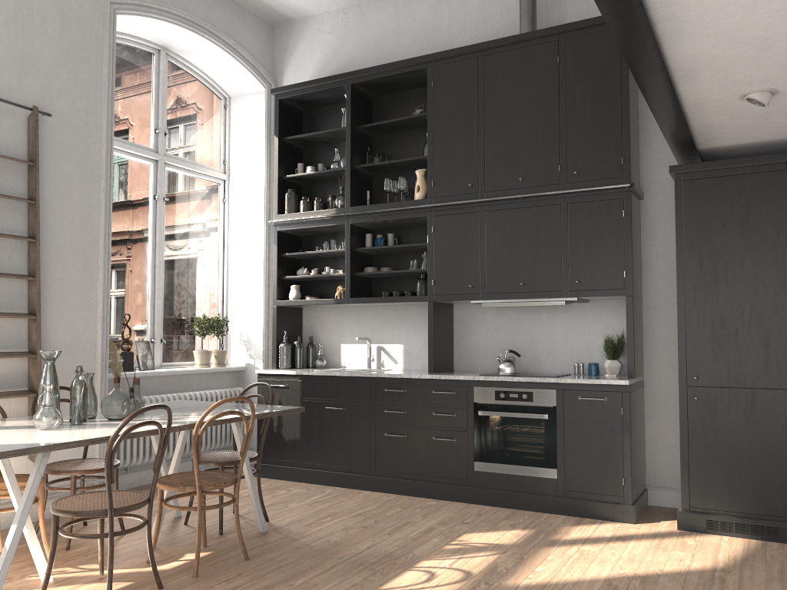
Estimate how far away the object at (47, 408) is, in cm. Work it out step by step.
Edge pixels: (47, 384), (47, 429)
Real size ≈ 22.6 cm
Apparent size = 429 − 384 = 45 px
Focal length ≈ 680 px
Depth = focal length × real size / apparent size = 680 × 22.6 / 45 = 341.5 cm
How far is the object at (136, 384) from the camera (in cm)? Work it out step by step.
Edge pixels: (124, 368), (132, 412)
Real size ≈ 25.5 cm
Apparent size = √((132 − 124)² + (412 − 368)²) = 45 px
Depth = focal length × real size / apparent size = 680 × 25.5 / 45 = 385.3 cm
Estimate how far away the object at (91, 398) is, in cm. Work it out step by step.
Edge pixels: (89, 372), (92, 419)
Real size ≈ 26.3 cm
Apparent size = √((92 − 89)² + (419 − 372)²) = 47 px
Depth = focal length × real size / apparent size = 680 × 26.3 / 47 = 380.5 cm
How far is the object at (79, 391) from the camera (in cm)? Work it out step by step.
Edge pixels: (79, 365), (78, 424)
Real size ≈ 31.7 cm
Apparent size = √((79 − 78)² + (424 − 365)²) = 59 px
Depth = focal length × real size / apparent size = 680 × 31.7 / 59 = 365.4 cm
